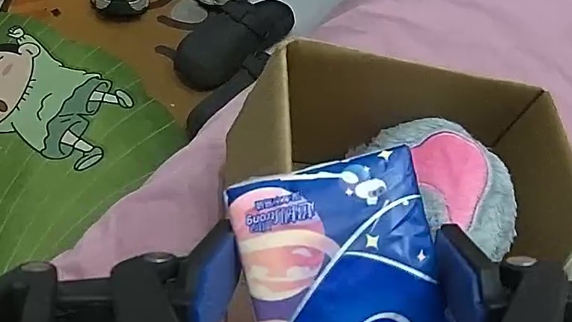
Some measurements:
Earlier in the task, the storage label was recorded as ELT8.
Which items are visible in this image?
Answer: The image shows a blue package, a cardboard box, a grey and pink plush item, pink fabric, a green item with a cartoon figure, a black case and parts of a gripper.
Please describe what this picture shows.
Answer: A gripper holds a blue plastic package with a space-themed design over an open cardboard box containing a grey and pink plush item, with pink fabric and a green leaf-shaped item bearing a cartoon figure nearby.
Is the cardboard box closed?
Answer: No, the top of the cardboard box is open.
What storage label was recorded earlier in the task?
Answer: ELT8
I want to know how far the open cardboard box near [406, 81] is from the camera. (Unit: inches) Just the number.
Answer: 11.0
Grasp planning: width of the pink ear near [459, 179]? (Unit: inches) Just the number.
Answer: 1.6
